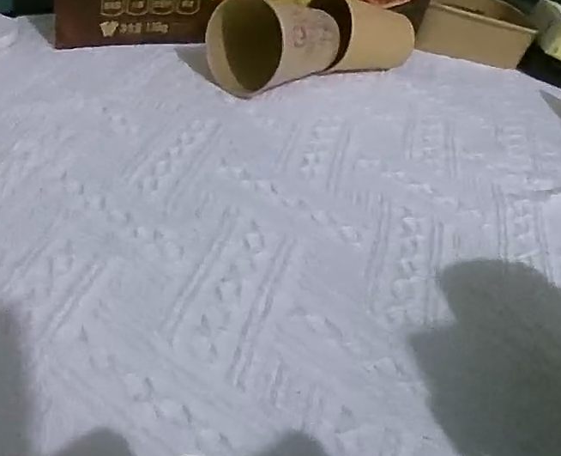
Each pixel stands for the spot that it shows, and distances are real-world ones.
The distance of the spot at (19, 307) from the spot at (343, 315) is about 14.7 cm.
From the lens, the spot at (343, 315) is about 23.7 cm away.
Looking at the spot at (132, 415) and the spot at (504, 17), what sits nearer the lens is the spot at (132, 415).
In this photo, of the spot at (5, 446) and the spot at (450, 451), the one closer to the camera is the spot at (5, 446).
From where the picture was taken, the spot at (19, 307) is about 21.0 cm away.
